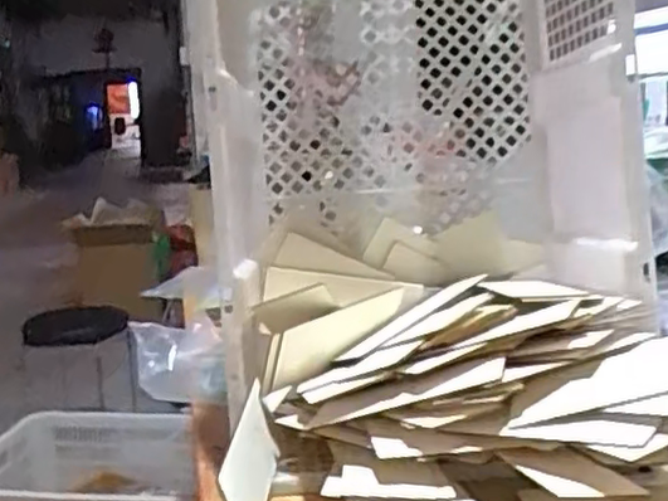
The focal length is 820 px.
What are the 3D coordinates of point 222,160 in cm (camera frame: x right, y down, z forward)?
(-9.4, -7.6, 68.4)

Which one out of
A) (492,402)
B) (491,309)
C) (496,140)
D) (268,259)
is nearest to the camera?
(492,402)

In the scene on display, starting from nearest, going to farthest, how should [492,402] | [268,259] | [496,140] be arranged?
[492,402] < [268,259] < [496,140]

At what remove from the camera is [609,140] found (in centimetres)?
73.0

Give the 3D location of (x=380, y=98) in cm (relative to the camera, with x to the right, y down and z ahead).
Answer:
(4.7, -15.4, 82.7)

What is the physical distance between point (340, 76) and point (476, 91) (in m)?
0.14

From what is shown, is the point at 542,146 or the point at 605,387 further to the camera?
the point at 542,146

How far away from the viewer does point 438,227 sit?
0.85 m

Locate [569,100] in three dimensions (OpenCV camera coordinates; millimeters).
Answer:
(222, -142, 777)

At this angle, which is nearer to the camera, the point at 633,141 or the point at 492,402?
the point at 492,402

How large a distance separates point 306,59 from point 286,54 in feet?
0.08

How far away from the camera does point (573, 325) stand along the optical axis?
0.62 meters

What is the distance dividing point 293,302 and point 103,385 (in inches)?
72.38

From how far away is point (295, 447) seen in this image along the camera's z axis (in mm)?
722

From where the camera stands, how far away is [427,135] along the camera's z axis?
840 mm

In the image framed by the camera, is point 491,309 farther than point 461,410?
Yes

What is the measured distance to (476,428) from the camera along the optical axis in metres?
0.59

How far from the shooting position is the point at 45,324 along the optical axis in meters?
2.41

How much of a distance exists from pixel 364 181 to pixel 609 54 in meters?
0.26

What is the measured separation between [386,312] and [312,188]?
6.28 inches

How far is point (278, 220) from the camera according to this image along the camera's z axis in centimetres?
81.9

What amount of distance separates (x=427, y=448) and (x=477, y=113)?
0.39 meters

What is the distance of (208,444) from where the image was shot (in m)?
0.78
